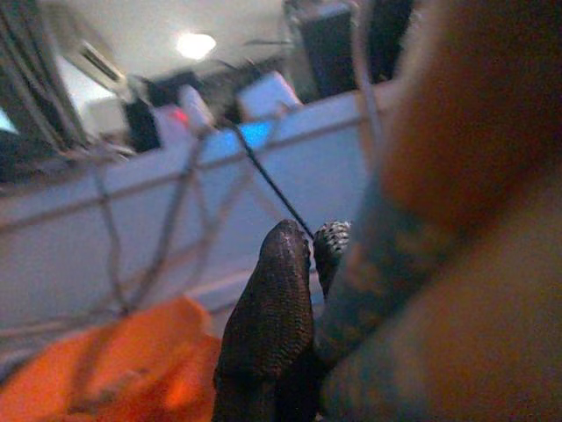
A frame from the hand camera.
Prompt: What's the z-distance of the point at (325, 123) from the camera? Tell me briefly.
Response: That's 47.4 cm.

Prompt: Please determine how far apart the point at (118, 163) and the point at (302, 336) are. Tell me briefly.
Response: Somewhere around 44.7 cm.

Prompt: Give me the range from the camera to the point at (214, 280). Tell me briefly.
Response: Roughly 48.2 cm.

